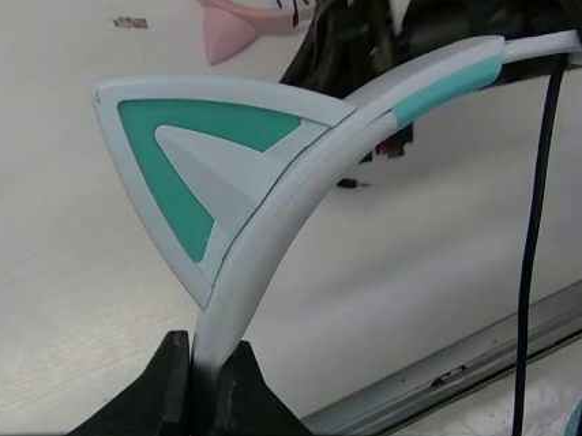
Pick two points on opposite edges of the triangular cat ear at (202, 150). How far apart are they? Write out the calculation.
Physical size ≈ 3.9 cm
Edges: (110, 80), (264, 197)
Size in the image = √((264 − 110)² + (197 − 80)²) = 193 px
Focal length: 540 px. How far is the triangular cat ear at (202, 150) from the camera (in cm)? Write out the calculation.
Depth = focal length × physical size / size in the image = 540 × 3.9 / 193 = 10.9 cm
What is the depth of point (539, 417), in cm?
45.0
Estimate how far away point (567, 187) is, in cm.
47.9
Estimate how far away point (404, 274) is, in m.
0.47
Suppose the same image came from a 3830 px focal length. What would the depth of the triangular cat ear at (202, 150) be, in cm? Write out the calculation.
Depth = focal length × physical size / size in the image = 3830 × 3.9 / 193 = 77.4 cm
